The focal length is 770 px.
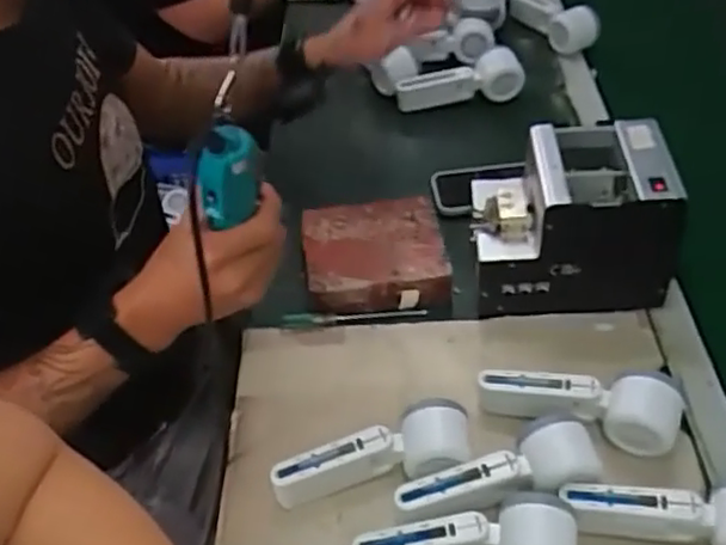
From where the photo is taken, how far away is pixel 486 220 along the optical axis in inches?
29.48

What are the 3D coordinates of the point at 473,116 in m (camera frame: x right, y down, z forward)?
(0.144, -0.203, 1.005)

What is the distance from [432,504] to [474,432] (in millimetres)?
104

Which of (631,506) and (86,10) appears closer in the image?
(631,506)

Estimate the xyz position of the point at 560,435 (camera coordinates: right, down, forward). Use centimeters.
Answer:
(15.6, 12.9, 61.1)

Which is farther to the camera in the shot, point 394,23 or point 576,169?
point 394,23

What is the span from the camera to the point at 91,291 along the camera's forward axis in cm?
72.1

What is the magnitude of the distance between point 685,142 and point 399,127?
0.435 metres

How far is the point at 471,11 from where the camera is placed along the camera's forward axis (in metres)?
1.035

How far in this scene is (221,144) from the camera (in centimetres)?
49.9

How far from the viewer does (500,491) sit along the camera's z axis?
0.619 m

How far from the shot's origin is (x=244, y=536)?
63.0 centimetres

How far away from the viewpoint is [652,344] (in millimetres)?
731

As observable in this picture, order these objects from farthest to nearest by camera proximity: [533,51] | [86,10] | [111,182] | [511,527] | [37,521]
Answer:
[533,51]
[86,10]
[111,182]
[511,527]
[37,521]

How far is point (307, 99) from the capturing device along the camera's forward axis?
86.2cm

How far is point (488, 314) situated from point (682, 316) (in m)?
0.182

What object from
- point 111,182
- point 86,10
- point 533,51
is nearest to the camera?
point 111,182

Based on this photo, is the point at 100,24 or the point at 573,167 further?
the point at 100,24

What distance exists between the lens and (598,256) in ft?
2.292

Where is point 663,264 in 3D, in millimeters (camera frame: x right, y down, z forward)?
(274, -7, 704)

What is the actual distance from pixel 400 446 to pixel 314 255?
0.794ft

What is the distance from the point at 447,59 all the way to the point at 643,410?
1.904 ft

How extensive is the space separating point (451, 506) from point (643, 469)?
182 millimetres
